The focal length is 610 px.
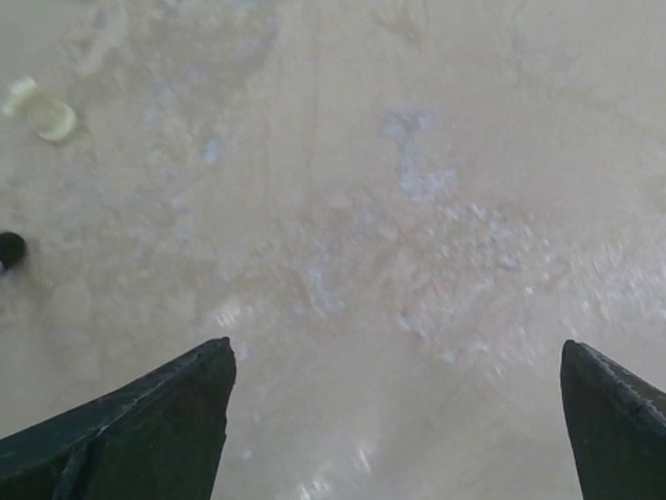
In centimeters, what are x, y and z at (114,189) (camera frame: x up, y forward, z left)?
(3.5, 37.3, 12.4)

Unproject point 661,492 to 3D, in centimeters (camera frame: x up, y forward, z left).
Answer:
(-3.5, 8.0, -4.7)

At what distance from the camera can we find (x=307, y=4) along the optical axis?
0.38m

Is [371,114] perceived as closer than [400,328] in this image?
No

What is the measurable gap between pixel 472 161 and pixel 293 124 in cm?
10.6

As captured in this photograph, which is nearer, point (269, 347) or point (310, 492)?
point (310, 492)

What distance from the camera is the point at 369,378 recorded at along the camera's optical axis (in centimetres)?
31.4

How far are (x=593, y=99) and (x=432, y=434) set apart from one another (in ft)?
0.67

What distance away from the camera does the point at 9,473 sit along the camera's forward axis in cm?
7.8

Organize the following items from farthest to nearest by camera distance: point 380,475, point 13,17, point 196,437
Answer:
point 13,17 → point 380,475 → point 196,437

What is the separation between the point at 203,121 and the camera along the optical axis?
37.1 cm

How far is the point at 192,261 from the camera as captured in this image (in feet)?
1.15

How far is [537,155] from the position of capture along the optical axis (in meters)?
0.32

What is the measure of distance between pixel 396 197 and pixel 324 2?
13.4 centimetres

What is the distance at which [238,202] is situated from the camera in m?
0.35

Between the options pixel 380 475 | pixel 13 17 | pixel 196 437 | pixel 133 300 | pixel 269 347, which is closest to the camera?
pixel 196 437

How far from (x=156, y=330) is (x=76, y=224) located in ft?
0.27

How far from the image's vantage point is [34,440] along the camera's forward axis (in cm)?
9.4

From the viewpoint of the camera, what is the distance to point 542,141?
0.32 m

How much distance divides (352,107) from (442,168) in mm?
65

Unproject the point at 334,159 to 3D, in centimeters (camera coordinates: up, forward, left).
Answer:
(5.1, 34.7, -0.2)

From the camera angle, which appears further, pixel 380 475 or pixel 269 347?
pixel 269 347

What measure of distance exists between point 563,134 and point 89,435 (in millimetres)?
294
